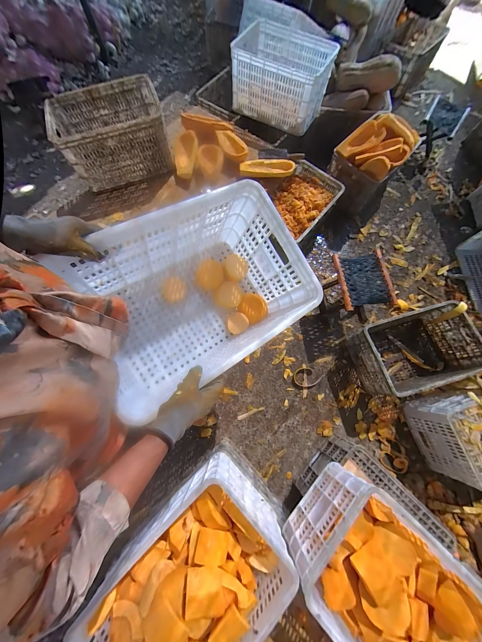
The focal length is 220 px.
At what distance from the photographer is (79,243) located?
0.389 meters

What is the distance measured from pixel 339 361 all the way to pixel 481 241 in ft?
3.958

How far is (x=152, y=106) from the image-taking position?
111.0cm

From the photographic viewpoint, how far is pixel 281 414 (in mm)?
1222

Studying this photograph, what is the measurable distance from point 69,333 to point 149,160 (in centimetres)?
126.1

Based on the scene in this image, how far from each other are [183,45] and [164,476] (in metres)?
2.816

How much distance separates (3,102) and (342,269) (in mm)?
2579

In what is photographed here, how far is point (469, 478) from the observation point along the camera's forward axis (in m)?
0.944

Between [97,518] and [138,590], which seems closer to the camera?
[97,518]

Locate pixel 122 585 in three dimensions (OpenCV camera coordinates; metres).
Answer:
(-0.355, 0.792, 0.671)

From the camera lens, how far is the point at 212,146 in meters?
1.256

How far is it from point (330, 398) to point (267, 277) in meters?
0.877

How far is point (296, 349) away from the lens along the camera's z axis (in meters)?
1.316

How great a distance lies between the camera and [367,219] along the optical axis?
1.561 meters

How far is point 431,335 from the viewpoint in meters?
1.270

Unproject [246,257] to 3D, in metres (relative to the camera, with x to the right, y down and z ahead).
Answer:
(0.018, -0.215, 0.759)

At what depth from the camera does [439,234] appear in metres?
1.509

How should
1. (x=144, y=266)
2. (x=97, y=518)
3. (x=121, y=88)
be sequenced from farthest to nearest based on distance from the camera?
(x=121, y=88) > (x=144, y=266) > (x=97, y=518)

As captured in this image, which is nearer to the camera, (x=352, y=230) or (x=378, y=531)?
(x=378, y=531)

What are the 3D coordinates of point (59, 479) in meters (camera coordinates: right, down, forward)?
(-0.158, 0.138, 0.195)

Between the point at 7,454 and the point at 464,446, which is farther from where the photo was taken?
the point at 464,446

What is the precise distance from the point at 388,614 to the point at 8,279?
1.073m

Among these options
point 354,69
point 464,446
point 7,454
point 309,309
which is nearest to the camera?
point 7,454
